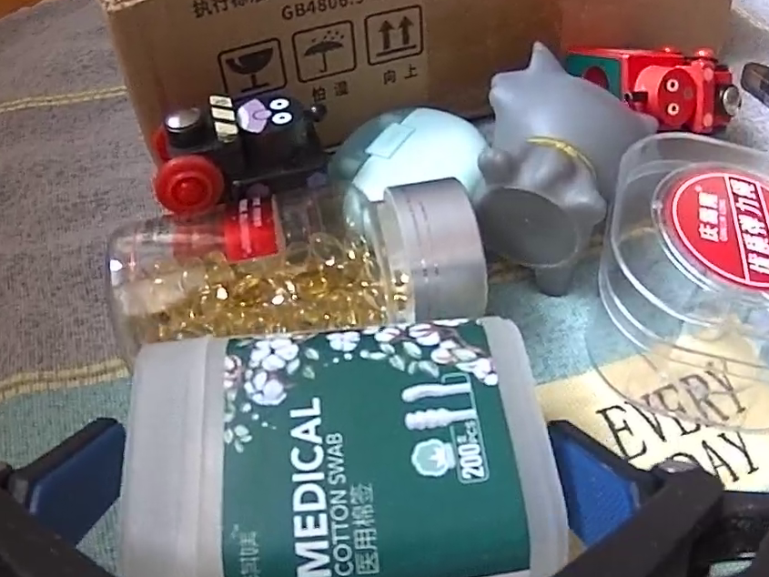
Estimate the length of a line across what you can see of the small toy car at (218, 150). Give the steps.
Physical size ≈ 4.5 cm
Edge pixels: (160, 163), (316, 129)
Apparent size = √((316 − 160)² + (163 − 129)²) = 160 px
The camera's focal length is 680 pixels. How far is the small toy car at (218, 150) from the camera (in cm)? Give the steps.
Depth = focal length × physical size / apparent size = 680 × 4.5 / 160 = 19.1 cm
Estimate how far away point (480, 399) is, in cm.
12.8
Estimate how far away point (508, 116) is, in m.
0.201
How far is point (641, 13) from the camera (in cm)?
23.5
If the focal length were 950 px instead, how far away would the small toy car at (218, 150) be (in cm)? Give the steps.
Depth = focal length × physical size / apparent size = 950 × 4.5 / 160 = 26.7 cm
